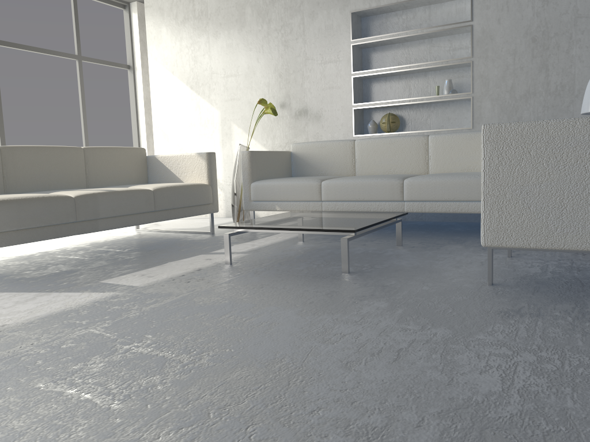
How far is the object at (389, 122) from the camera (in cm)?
411.3
